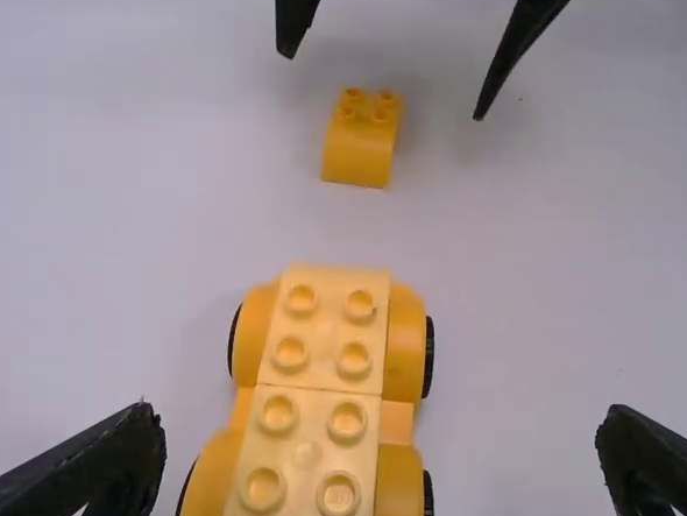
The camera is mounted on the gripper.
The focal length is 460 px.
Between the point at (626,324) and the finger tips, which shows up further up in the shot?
the point at (626,324)
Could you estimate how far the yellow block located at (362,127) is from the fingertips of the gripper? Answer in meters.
0.146 meters
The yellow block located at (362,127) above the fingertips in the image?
yes
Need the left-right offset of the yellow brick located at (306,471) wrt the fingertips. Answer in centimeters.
1.6 centimeters left
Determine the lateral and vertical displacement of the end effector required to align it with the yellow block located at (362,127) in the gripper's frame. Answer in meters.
0.006 meters left, then 0.039 meters up
